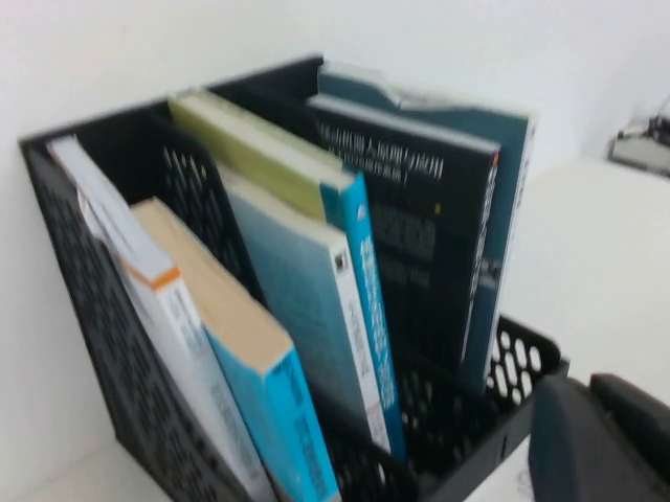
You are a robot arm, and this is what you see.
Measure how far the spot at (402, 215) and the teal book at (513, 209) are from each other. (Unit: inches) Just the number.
3.6
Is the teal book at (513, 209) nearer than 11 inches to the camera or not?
no
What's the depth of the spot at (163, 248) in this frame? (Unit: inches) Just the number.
14.0
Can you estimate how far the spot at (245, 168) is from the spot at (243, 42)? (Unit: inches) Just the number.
5.6
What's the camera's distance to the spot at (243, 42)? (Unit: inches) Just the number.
19.3
